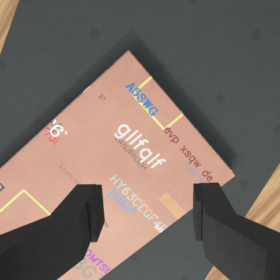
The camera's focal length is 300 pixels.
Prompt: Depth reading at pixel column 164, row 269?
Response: Maybe 28.3 centimeters.

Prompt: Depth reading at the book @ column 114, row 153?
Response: Maybe 24.5 centimeters.

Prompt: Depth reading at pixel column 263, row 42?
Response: Maybe 22.3 centimeters.

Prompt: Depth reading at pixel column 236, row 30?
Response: Maybe 22.2 centimeters.

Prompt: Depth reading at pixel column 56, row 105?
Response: Maybe 25.0 centimeters.

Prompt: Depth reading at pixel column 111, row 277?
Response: Maybe 29.0 centimeters.

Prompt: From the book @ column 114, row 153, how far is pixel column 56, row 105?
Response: 6.1 centimeters

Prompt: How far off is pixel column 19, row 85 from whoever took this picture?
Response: Looks like 24.9 centimeters.

